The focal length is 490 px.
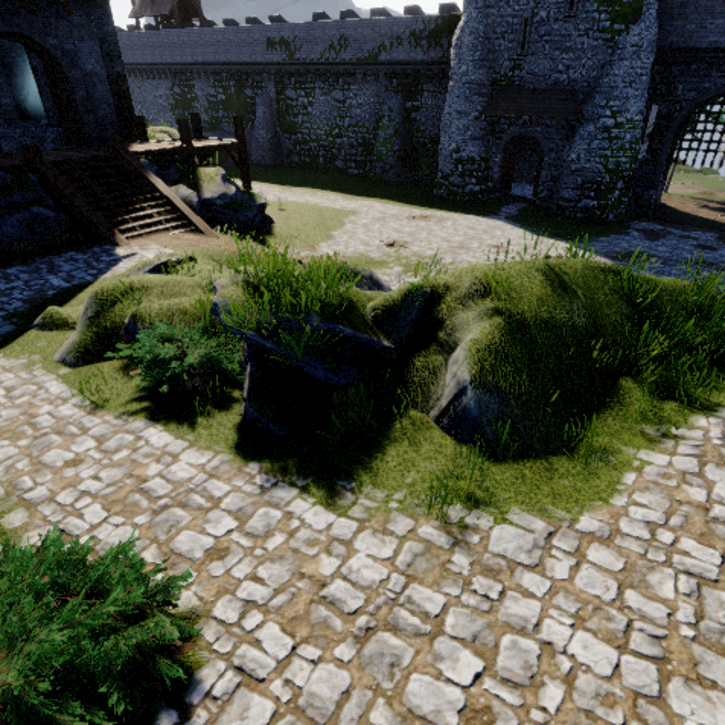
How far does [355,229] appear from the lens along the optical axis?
25255 mm

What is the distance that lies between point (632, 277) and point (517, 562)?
633 centimetres

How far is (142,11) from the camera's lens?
4863 cm

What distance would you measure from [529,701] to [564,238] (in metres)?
24.9

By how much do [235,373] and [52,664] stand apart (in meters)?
4.99

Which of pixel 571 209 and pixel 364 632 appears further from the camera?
pixel 571 209

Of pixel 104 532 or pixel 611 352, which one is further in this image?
pixel 611 352

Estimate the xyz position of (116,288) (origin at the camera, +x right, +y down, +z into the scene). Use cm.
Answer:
(-452, -133, 926)

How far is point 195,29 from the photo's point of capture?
45196 millimetres

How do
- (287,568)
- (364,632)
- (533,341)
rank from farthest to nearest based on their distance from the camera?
(533,341) → (287,568) → (364,632)

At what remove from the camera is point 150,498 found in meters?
5.59

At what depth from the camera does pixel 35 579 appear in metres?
3.75

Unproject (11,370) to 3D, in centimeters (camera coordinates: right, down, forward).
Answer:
(-622, 18, 889)

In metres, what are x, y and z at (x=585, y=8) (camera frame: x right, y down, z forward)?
(11.65, -18.31, 26.00)

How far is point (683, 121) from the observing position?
3014cm

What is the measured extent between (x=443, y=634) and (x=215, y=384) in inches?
212

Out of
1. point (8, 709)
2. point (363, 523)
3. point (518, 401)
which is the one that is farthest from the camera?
point (518, 401)

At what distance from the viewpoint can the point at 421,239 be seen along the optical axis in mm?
23604

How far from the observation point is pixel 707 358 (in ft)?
24.6

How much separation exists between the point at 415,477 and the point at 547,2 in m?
31.0

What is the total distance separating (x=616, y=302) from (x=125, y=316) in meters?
8.75

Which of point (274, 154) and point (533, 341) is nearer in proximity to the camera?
point (533, 341)

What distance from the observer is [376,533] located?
4.85 m
